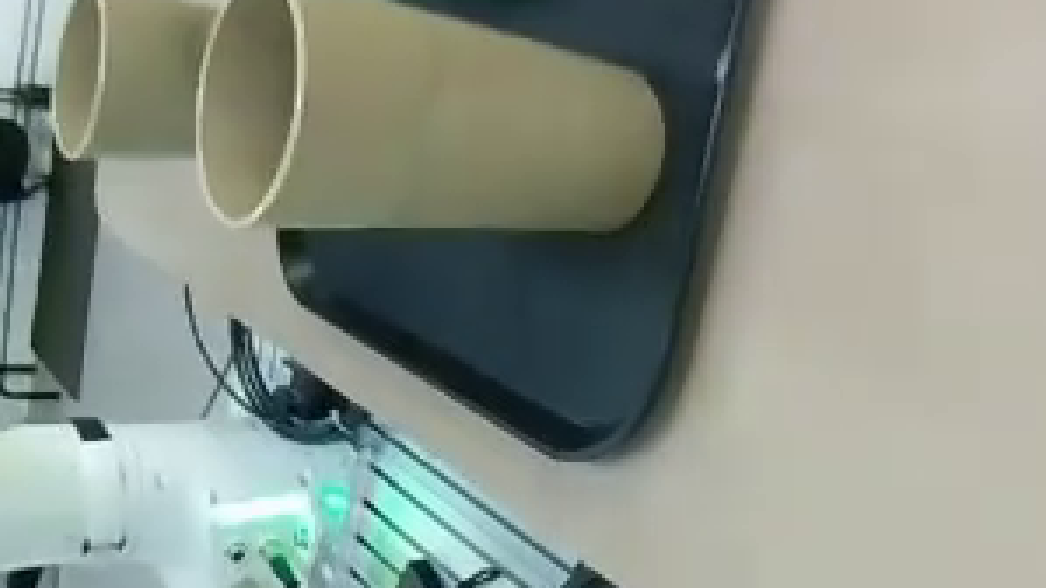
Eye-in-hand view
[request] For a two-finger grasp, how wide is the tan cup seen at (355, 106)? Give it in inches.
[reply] 2.8
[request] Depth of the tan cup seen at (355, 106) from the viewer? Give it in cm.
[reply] 38.2
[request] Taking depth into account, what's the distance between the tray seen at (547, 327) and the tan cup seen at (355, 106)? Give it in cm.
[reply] 17.5
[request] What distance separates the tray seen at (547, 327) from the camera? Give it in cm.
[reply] 53.2
